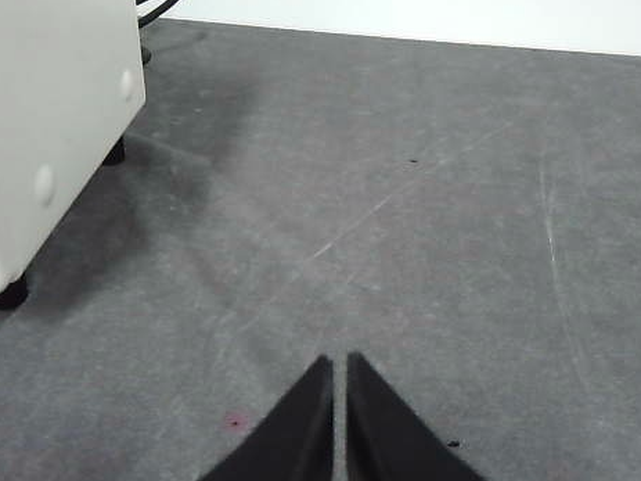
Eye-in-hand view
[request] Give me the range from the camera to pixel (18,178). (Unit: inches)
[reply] It's about 10.3 in away.
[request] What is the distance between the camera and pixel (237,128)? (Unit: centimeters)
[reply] The camera is 47.0 cm from pixel (237,128).
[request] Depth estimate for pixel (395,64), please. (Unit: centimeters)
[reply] Around 61.1 cm.
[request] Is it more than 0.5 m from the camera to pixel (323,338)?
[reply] No
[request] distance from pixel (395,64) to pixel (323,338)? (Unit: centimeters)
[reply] 39.3 cm or so.
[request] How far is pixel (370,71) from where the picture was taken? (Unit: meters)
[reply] About 0.591 m.
